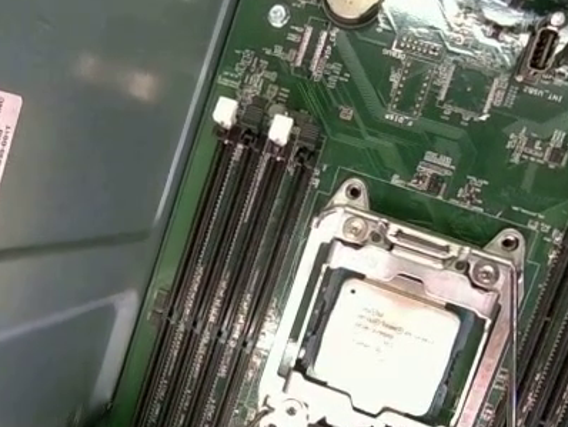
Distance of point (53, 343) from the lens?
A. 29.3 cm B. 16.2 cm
B. 16.2 cm
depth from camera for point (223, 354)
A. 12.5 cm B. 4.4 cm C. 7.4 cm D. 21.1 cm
D. 21.1 cm
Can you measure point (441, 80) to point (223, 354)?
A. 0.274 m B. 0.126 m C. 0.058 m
B. 0.126 m
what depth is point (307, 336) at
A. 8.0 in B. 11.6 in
A. 8.0 in
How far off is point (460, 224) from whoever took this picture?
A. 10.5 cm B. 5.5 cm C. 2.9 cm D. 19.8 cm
D. 19.8 cm
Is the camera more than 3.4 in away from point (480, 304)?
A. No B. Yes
B. Yes
